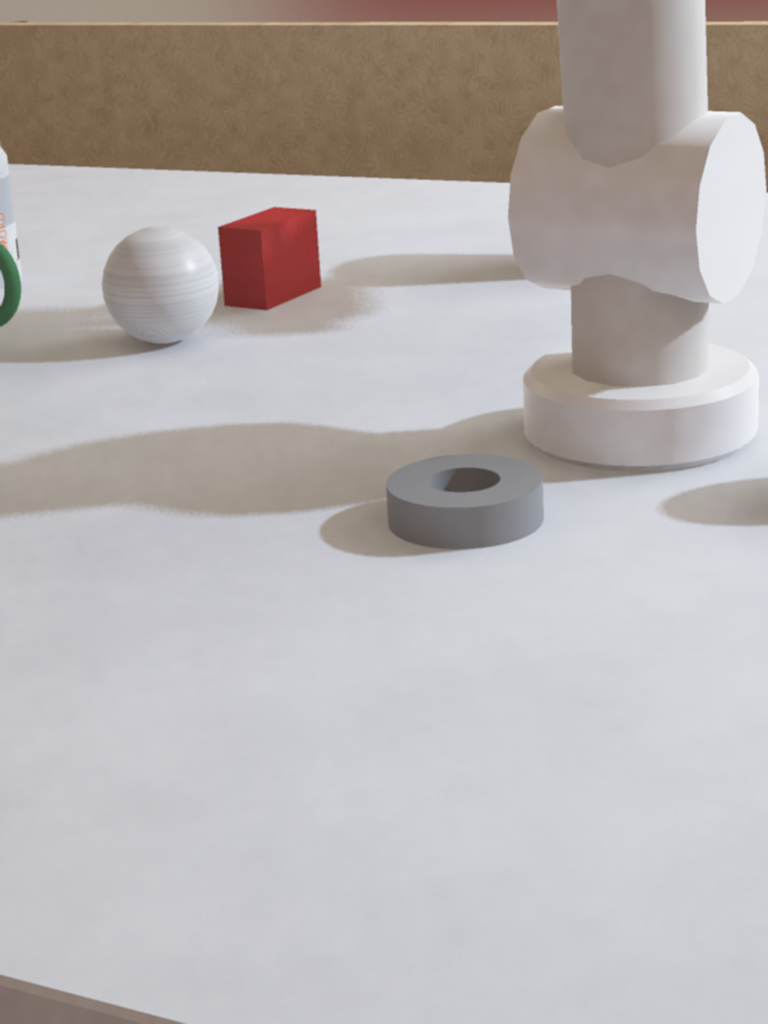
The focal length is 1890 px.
From where the picture was taken, pixel column 135, row 251 is about forty-three inches away.
From where the picture was taken, the ball at column 160, row 284 is about forty-three inches away.
From where the picture was taken, the block at column 269, row 257 is about forty-seven inches away.
